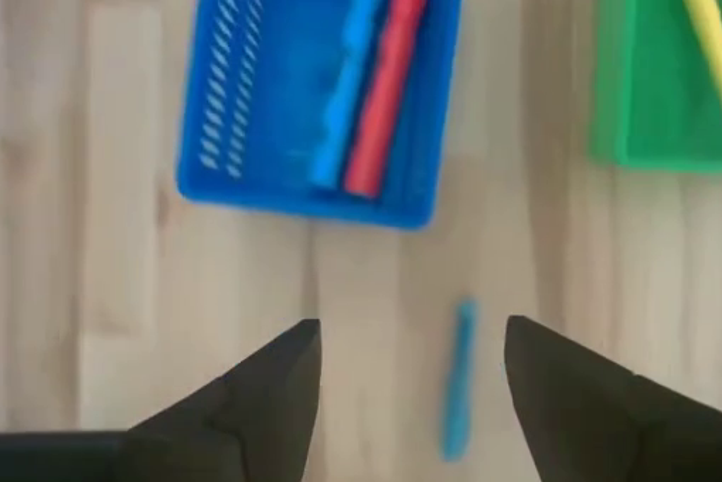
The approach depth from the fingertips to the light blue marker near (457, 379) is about 12.0 cm.
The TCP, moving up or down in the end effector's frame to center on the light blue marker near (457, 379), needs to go 9.7 cm down.
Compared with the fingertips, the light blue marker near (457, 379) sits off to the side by 3.7 cm right.
